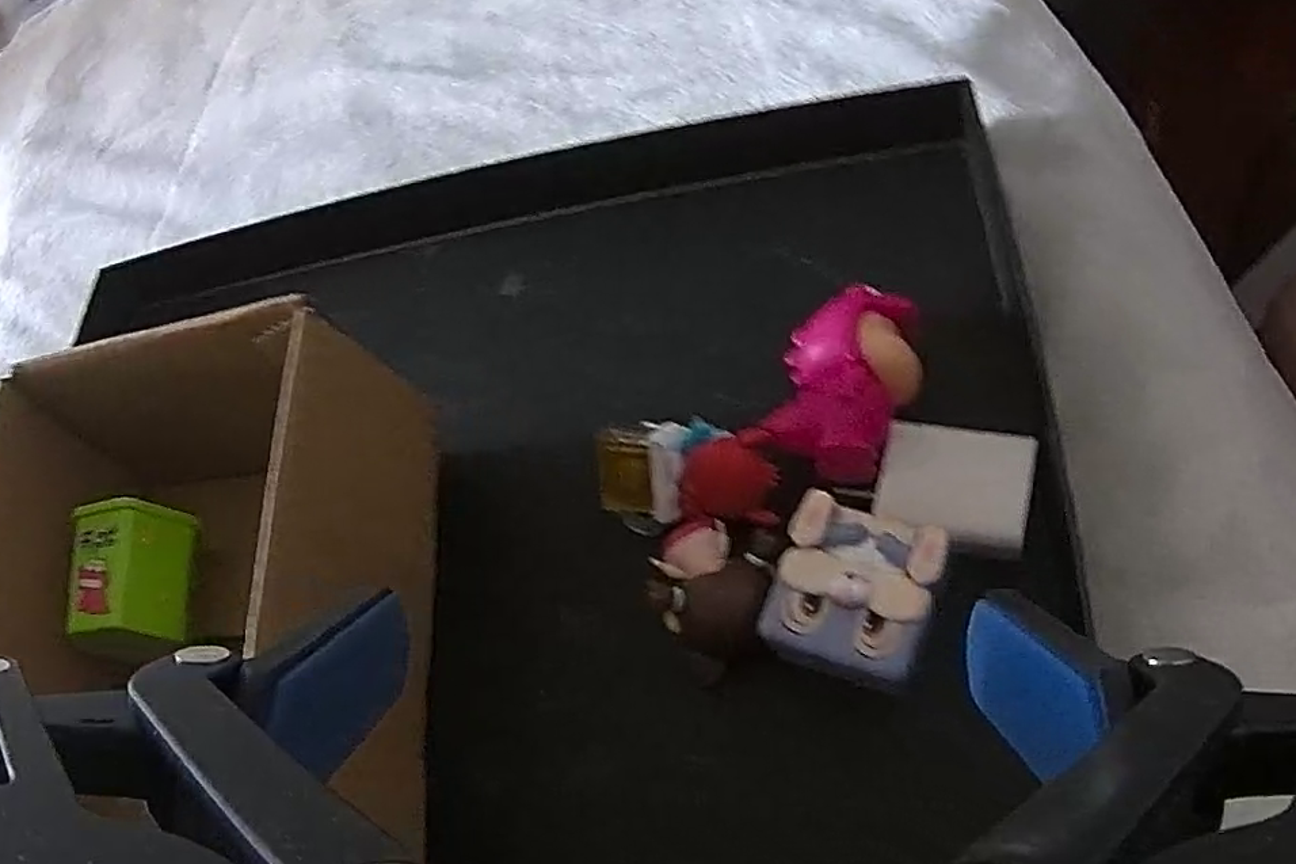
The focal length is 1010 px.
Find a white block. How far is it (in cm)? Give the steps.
Position in the image: (960, 482)
Edges: (882, 472), (1031, 499)
Apparent size = √((1031 - 882)² + (499 - 472)²) = 151 px
Actual size ≈ 4.4 cm
Distance = focal length × actual size / apparent size = 1010 × 4.4 / 151 = 29.4 cm
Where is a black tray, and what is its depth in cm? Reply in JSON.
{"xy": [526, 238], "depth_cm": 39.0}
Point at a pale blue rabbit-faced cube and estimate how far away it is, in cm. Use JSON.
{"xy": [858, 597], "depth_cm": 25.4}
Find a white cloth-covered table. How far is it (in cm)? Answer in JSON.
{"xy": [445, 7], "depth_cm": 50.4}
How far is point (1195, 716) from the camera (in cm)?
7.5
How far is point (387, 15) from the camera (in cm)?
51.8
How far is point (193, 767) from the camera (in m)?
0.068
